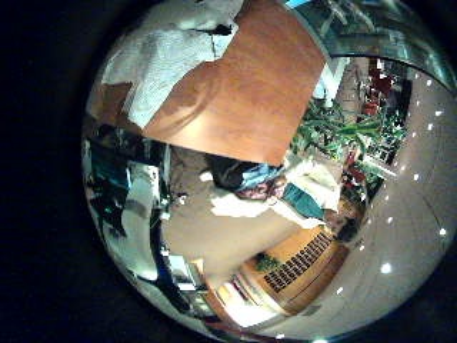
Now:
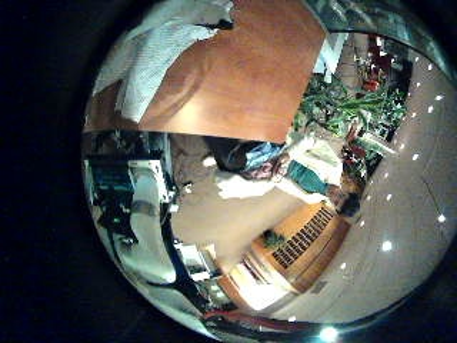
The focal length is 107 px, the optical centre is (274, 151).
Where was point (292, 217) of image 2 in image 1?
[287, 241]
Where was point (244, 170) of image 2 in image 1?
[240, 190]
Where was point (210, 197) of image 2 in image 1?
[203, 213]
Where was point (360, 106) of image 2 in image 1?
[360, 129]
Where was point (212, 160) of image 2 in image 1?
[209, 176]
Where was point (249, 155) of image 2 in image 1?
[245, 174]
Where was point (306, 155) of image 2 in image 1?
[303, 178]
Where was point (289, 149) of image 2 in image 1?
[286, 171]
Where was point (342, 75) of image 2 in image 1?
[342, 100]
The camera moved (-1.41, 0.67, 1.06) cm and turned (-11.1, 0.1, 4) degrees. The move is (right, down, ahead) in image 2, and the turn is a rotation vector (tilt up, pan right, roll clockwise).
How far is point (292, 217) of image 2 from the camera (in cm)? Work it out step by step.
Same point in image 1: (287, 241)
Lens distortion: too large to triangulate
Depth ≈ 429.4 cm
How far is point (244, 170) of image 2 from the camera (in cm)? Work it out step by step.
Same point in image 1: (240, 190)
Lens distortion: small
With the camera's turn undone = (240, 190) rotated by (11.1, -0.1, -4) degrees = (243, 170)
Parallax in x = 243 - 244 = -1 px, too small to triangulate
Depth ≈ 60.9 cm
